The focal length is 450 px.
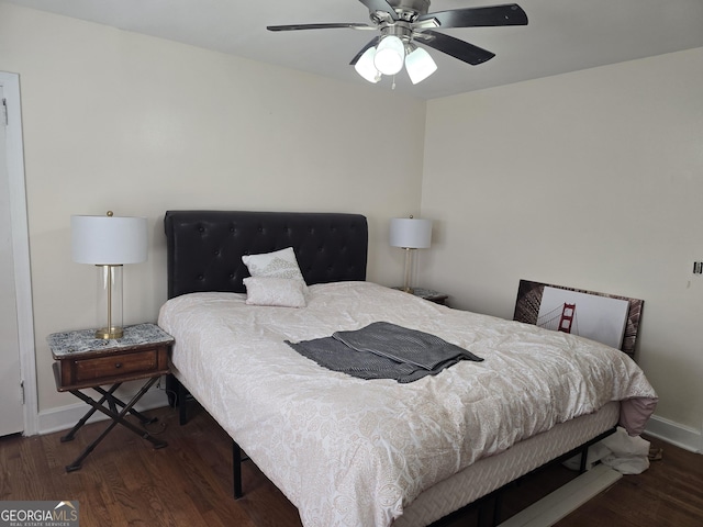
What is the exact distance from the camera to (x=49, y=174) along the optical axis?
265 cm

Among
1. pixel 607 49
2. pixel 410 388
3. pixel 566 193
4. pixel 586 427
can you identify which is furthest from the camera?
pixel 566 193

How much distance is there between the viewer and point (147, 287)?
307 cm

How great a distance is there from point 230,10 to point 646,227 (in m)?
3.01

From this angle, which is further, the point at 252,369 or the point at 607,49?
the point at 607,49

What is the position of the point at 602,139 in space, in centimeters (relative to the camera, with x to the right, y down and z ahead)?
(184, -90, 326)

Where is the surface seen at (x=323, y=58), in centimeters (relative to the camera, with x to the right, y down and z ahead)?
(-21, -150, 326)

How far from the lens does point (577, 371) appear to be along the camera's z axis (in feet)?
6.81

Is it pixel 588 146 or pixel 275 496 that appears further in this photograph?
pixel 588 146

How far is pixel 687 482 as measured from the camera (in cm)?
253

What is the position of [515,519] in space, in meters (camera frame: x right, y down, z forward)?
(0.80, 1.24, 2.16)

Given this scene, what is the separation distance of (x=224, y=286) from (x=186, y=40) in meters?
1.68

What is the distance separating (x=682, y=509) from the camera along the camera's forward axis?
7.50ft

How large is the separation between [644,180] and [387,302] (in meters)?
1.96

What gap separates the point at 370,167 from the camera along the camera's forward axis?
4148mm

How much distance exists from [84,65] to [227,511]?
2.66 m

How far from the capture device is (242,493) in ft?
7.37

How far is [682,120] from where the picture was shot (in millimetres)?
2875

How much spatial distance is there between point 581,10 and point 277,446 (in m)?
2.56

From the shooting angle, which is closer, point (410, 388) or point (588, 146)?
point (410, 388)

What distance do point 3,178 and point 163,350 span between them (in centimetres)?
132

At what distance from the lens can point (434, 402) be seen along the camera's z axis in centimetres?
164

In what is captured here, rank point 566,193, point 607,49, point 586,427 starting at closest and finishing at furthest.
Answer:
1. point 586,427
2. point 607,49
3. point 566,193
